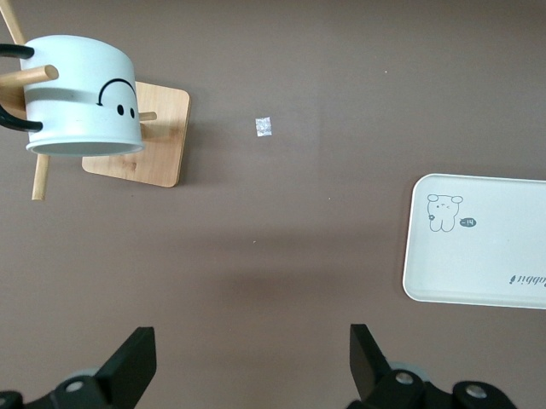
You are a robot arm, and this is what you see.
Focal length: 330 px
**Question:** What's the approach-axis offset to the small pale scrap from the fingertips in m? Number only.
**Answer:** 0.401

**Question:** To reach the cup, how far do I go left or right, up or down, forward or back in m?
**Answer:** 0.148 to the left / 0.129 up / 0.115 forward

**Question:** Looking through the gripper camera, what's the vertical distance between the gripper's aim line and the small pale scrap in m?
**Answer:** 0.169 up

